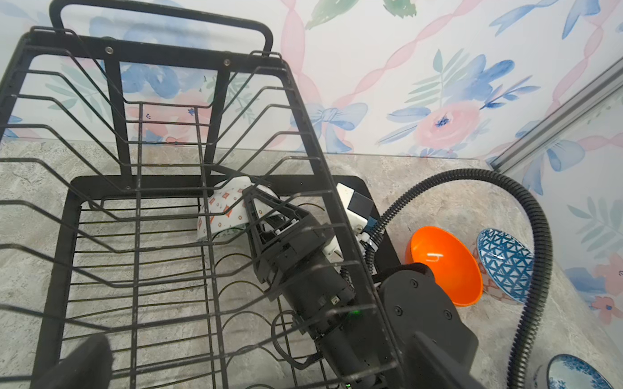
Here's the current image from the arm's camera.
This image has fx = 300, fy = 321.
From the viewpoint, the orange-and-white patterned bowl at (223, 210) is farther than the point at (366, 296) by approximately 6 inches.
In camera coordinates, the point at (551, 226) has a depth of 30 inches.
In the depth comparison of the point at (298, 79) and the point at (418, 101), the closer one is the point at (298, 79).
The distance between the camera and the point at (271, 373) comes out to 14 inches.
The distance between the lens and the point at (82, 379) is 3 inches.
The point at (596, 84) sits 26 inches from the camera.
